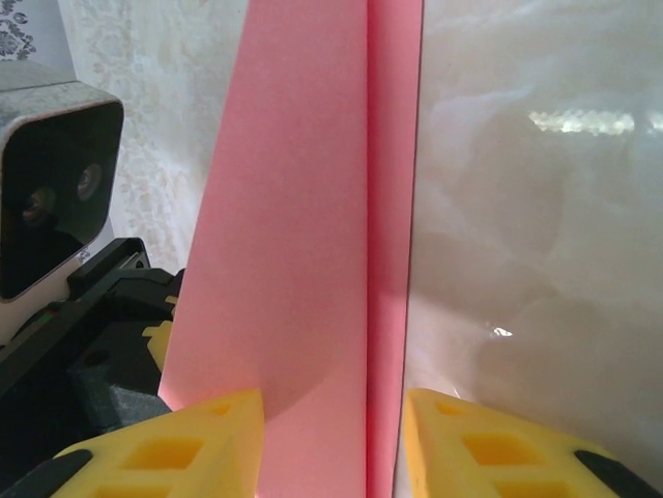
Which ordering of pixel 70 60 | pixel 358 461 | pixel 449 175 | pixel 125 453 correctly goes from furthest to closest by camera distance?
pixel 70 60
pixel 358 461
pixel 449 175
pixel 125 453

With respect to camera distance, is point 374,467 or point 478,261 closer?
point 478,261

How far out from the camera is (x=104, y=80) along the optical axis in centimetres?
36.6

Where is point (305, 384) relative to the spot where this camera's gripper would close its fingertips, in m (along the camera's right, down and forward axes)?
(-0.007, -0.003, 0.006)

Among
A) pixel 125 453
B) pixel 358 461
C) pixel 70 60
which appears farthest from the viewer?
pixel 70 60

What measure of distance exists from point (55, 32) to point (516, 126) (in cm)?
65.7

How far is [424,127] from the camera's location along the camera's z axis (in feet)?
0.281

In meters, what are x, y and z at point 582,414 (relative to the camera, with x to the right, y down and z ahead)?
(0.045, 0.029, 0.072)

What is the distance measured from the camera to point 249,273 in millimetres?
91

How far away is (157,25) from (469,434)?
23.3 centimetres

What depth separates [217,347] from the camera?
3.72 inches

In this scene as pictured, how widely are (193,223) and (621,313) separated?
22.1cm

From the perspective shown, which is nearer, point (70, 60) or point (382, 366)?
point (382, 366)

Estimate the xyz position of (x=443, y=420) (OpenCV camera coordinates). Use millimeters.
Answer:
(20, 30, 73)

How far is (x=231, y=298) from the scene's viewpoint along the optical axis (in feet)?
0.304

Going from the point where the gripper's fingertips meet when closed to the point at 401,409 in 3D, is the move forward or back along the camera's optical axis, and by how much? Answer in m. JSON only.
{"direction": "forward", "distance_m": 0.020}

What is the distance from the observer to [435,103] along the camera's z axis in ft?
0.268

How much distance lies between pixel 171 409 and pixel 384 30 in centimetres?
9.9

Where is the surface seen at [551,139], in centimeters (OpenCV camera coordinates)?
(3.6, -1.8, 6.5)

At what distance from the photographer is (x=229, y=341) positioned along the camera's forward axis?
94 millimetres

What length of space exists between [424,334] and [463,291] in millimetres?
19

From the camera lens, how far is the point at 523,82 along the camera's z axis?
6.7cm

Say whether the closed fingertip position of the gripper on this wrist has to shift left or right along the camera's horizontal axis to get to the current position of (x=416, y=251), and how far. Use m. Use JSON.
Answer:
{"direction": "right", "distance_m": 0.019}

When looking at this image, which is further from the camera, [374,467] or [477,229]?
[374,467]

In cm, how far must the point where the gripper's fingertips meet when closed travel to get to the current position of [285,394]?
1.3

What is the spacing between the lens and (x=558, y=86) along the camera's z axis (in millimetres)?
63

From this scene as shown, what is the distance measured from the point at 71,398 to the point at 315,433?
0.066 meters
